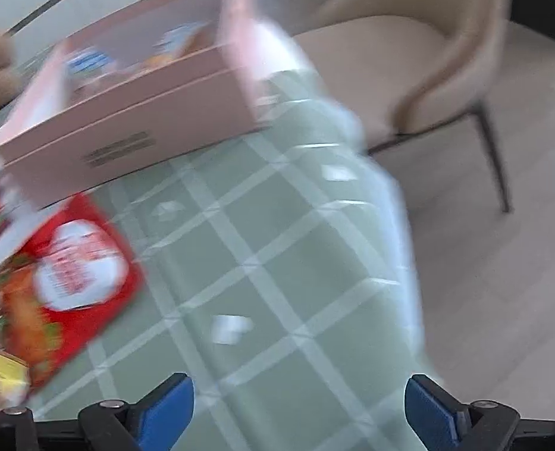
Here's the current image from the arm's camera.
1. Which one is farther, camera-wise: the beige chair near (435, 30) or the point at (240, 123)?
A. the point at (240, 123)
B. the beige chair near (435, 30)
B
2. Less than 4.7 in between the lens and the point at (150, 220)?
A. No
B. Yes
A
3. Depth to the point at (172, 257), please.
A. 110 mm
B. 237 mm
B
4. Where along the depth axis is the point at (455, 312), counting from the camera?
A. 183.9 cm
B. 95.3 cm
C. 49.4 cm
B
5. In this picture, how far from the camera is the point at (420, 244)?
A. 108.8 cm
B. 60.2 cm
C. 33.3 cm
A
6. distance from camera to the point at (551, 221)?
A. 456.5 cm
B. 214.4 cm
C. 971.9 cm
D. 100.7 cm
D
